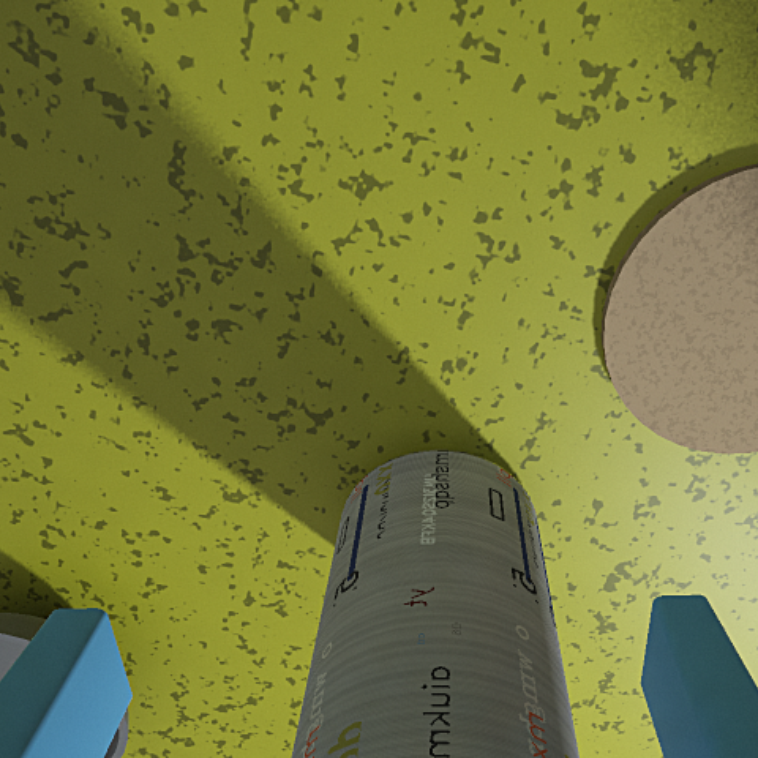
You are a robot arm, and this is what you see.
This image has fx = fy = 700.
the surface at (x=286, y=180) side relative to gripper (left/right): Left
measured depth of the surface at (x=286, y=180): 18.5 centimeters
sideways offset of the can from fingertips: Right: 0.7 centimeters
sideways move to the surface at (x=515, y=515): Right: 3.0 centimeters
